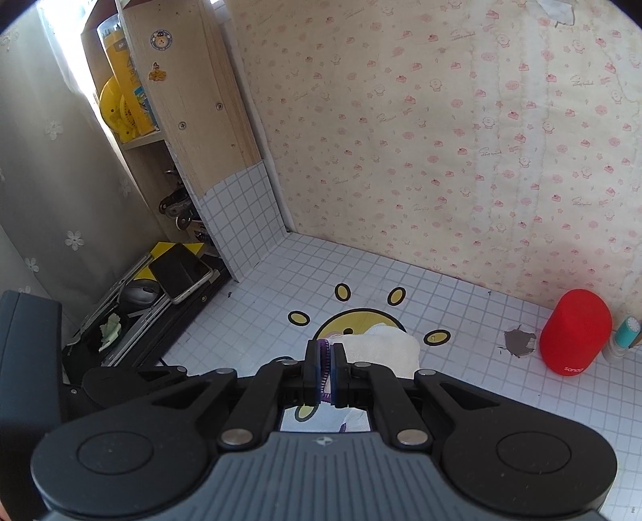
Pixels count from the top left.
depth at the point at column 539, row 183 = 22.7 centimetres
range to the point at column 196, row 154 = 34.0 centimetres
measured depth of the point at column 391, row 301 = 38.5 centimetres
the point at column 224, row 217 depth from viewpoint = 41.2 centimetres
